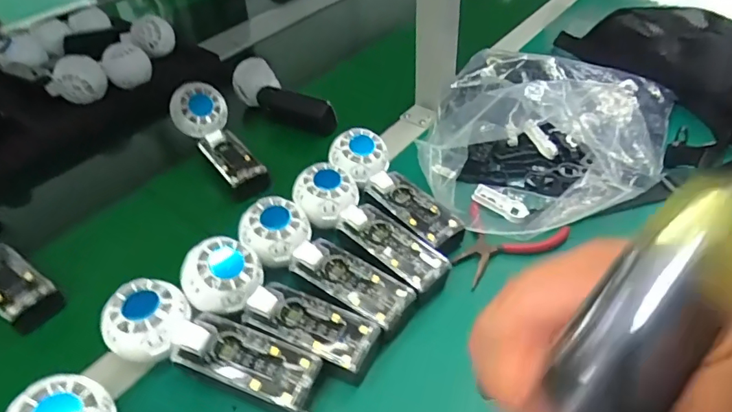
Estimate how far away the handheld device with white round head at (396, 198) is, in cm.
49.9
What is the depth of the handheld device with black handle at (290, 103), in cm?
65.3
